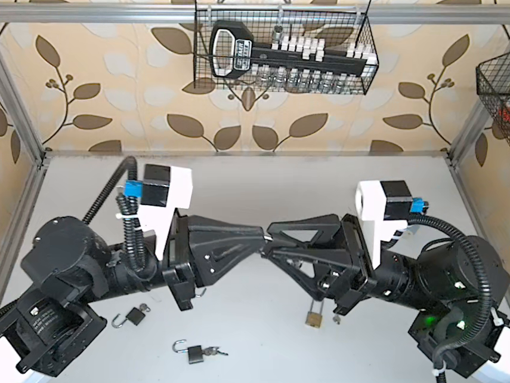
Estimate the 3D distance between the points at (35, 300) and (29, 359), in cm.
5.9
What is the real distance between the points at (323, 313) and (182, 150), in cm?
60.8
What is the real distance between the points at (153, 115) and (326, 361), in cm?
73.1
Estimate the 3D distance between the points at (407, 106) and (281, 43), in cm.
47.1
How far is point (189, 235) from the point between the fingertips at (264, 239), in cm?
8.2
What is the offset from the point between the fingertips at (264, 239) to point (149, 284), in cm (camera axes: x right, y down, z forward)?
-12.2, 4.6, -1.1
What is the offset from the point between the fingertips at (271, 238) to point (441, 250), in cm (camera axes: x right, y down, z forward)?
17.0, 0.9, -2.6
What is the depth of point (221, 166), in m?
1.234
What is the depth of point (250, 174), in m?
1.232
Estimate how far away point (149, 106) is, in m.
1.140
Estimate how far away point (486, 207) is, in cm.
115.9
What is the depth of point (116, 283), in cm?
45.8
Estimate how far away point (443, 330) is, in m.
0.484
